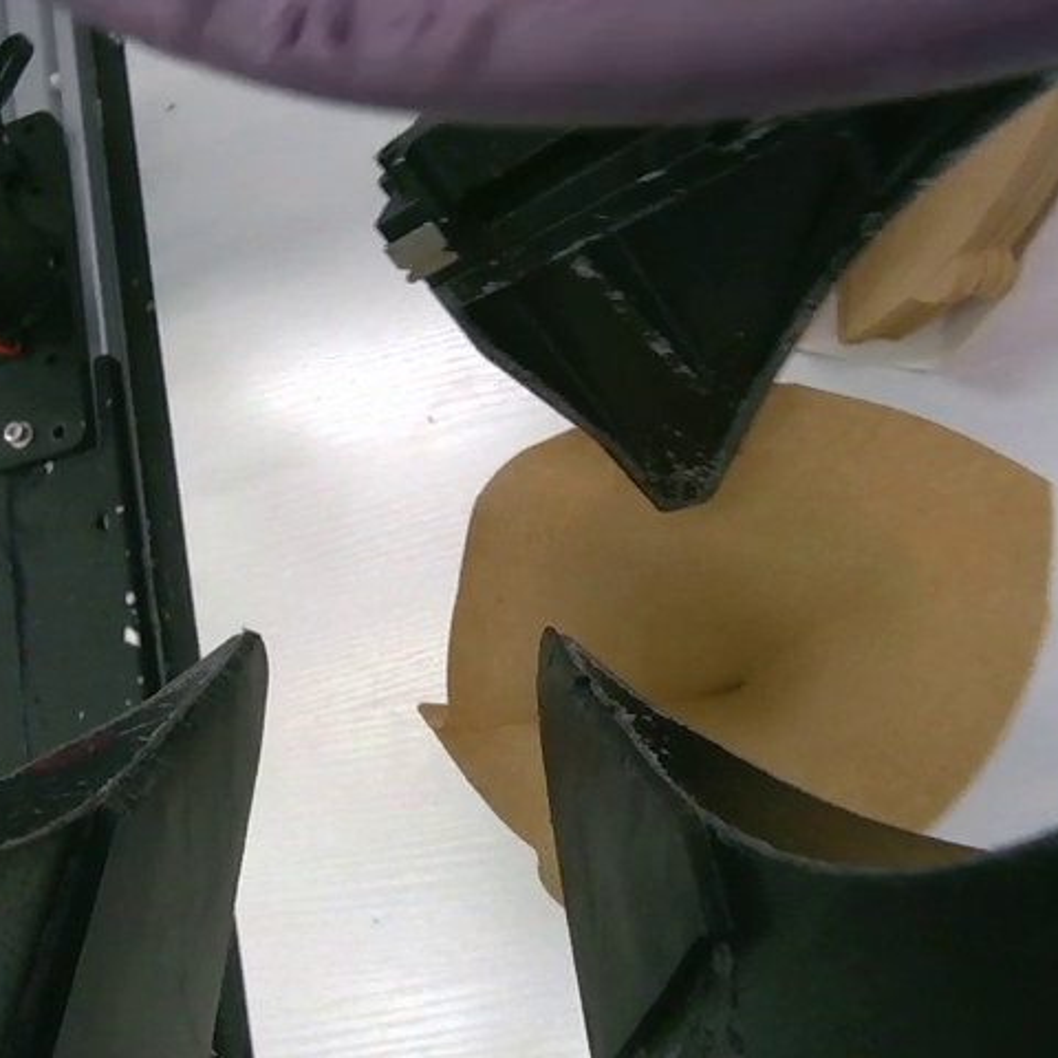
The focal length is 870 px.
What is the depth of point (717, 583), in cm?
19.2
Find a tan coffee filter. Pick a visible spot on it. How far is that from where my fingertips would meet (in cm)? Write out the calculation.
Where the fingertips would meet: pixel (401, 653), depth ≈ 14.9 cm
Tan coffee filter: pixel (836, 618), depth ≈ 18.5 cm
Forward = object depth - fingertip depth = 18.5 - 14.9 = 3.6 cm
Right of the fingertips ≈ 9.3 cm
Down from the fingertips ≈ -0.3 cm
Total distance = sqrt(forward^2 + right^2 + down^2) = sqrt(3.6^2 + 9.3^2 + (-0.3)^2) = 10.0 cm
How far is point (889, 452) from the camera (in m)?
0.166
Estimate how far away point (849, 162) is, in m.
0.115
